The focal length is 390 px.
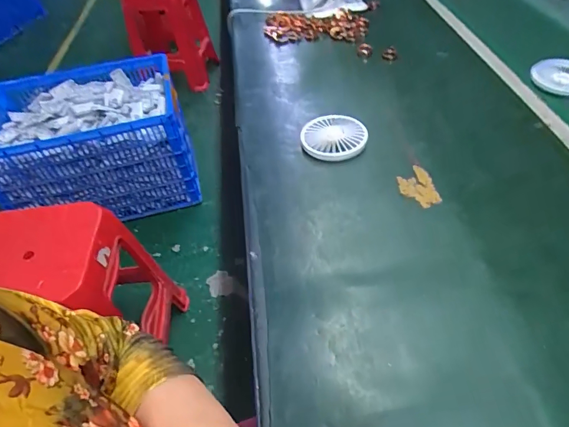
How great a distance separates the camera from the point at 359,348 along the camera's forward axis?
331 mm

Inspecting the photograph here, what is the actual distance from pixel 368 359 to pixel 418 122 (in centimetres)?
37.2

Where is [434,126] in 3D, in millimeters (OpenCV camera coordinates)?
(215, -122, 551)

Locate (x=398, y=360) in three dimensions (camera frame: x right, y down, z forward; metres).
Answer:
(0.098, 0.126, 0.319)

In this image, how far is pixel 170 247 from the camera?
133.9 centimetres

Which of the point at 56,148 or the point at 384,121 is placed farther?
the point at 56,148

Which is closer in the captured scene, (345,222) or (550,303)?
(550,303)

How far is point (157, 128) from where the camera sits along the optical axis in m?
1.190

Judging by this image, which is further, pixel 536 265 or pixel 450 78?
pixel 450 78

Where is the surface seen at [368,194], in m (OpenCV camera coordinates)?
(0.101, -0.022, 0.461)

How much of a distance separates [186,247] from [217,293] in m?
0.219

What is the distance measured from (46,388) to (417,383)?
0.261 m

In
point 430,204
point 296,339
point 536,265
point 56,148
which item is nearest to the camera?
point 296,339

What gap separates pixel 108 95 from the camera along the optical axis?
4.244ft

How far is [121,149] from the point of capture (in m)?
1.201

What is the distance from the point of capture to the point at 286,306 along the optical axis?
361 mm

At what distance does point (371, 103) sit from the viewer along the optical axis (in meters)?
0.635

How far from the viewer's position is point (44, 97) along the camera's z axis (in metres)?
1.315

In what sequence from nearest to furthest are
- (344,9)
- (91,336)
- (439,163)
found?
(91,336) < (439,163) < (344,9)

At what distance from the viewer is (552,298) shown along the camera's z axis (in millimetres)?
345

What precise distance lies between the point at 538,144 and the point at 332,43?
0.405 meters

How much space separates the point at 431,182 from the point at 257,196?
209 mm

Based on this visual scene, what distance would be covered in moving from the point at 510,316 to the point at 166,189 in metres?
1.221
